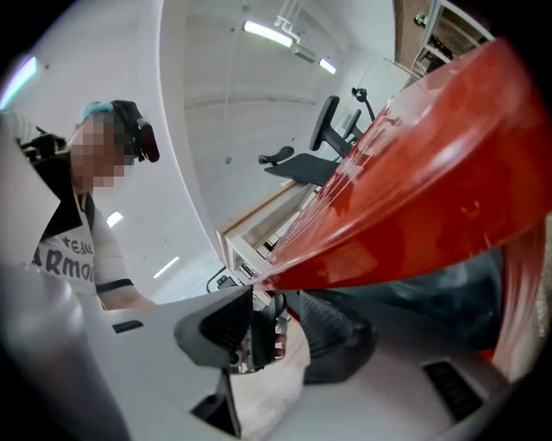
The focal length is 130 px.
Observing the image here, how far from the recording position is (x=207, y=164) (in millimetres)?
3076

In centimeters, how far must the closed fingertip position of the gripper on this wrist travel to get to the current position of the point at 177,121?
175.8

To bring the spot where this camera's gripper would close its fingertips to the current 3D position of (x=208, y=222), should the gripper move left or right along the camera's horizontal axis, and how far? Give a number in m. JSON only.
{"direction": "left", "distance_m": 1.590}

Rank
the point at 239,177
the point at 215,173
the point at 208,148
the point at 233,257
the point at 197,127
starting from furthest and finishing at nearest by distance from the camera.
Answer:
the point at 239,177
the point at 215,173
the point at 208,148
the point at 197,127
the point at 233,257

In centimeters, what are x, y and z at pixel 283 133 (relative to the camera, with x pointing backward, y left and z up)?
(-447.2, -33.0, 345.8)

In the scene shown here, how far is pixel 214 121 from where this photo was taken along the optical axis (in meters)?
2.300

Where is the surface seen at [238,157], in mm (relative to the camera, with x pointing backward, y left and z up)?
(-3771, 1139, 2077)

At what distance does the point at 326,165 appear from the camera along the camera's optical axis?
34.28 inches

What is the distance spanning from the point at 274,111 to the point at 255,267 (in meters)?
4.569

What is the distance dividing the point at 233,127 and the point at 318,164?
3090 millimetres

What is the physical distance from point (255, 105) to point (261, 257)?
12.806ft

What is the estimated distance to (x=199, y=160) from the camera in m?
2.807

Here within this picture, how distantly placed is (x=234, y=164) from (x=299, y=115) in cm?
329.6

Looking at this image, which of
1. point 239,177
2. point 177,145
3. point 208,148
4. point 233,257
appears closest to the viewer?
point 233,257

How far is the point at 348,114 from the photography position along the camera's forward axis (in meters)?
4.288

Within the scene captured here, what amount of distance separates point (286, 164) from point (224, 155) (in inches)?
124.74

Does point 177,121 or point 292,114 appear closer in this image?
point 177,121

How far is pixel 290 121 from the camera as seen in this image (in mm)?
4182

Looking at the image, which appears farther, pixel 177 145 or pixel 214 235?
pixel 214 235

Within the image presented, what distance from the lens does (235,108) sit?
2410mm

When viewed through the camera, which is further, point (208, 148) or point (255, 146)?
point (255, 146)

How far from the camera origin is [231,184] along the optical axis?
446.8 centimetres

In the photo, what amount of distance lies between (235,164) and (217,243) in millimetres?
2699

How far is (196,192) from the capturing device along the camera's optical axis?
1.989 m

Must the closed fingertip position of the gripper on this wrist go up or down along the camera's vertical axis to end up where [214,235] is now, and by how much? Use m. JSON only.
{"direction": "down", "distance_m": 0.316}

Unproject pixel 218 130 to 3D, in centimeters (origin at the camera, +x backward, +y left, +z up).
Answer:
(-258.0, 133.1, 220.5)

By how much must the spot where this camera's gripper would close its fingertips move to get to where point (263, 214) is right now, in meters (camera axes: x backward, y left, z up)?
(-0.530, 0.048, 0.098)
